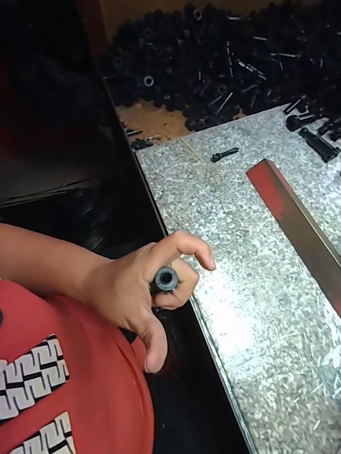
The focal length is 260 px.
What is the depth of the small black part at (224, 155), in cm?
40.5
